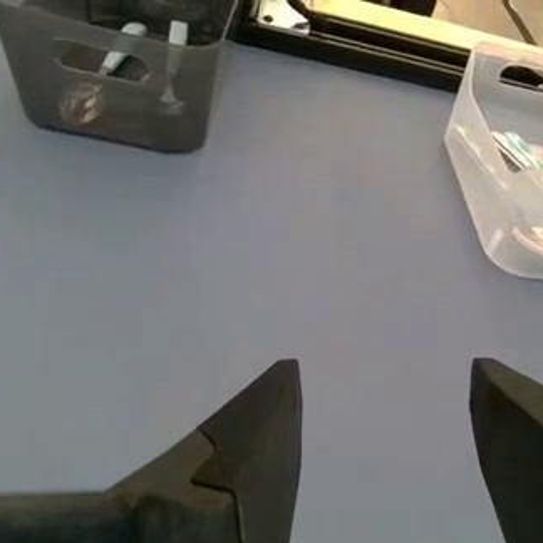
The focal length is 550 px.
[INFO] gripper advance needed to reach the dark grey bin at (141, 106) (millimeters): 274
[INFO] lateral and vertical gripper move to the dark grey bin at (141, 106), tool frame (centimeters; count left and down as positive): +13.1, -4.8
